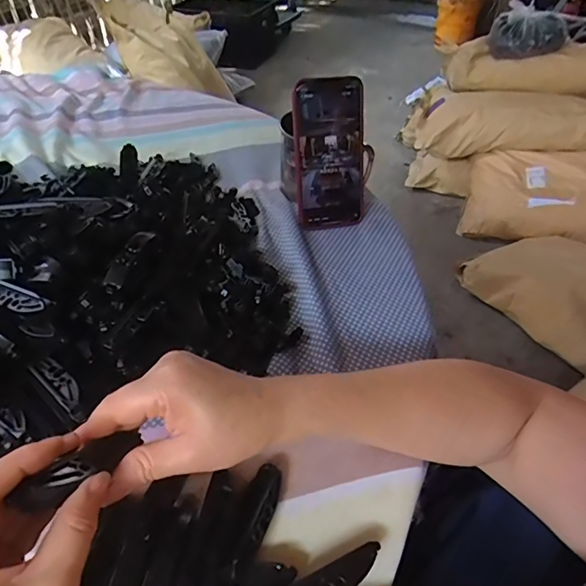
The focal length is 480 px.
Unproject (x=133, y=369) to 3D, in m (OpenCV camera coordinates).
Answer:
(-0.128, 0.061, 0.388)

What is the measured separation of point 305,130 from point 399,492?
1.217ft

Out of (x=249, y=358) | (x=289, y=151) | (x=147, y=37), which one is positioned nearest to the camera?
(x=249, y=358)

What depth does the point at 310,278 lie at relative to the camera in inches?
19.28

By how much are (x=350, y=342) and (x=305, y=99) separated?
0.26m

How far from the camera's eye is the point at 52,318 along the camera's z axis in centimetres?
38.9

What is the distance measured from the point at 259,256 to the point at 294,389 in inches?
9.78

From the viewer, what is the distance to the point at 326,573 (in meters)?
0.29

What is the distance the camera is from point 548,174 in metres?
1.84

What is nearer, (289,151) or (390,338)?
(390,338)

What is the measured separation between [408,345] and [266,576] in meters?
0.23

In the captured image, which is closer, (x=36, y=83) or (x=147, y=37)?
(x=36, y=83)

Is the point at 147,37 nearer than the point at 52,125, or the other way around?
the point at 52,125

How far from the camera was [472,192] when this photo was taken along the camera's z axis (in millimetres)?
1913

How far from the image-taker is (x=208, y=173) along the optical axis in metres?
0.65

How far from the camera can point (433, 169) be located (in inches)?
82.97

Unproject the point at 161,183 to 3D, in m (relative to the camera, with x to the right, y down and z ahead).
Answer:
(-0.151, -0.127, 0.558)

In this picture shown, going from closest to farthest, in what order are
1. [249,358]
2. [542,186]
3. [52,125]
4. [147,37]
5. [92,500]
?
[92,500] → [249,358] → [52,125] → [542,186] → [147,37]

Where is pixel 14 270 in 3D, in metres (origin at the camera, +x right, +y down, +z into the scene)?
(-0.231, -0.018, 0.400)

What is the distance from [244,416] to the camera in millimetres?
269

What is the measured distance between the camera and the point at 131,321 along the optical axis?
403 millimetres

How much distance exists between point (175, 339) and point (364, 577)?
22.5 centimetres

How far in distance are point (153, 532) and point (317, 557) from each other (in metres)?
0.11
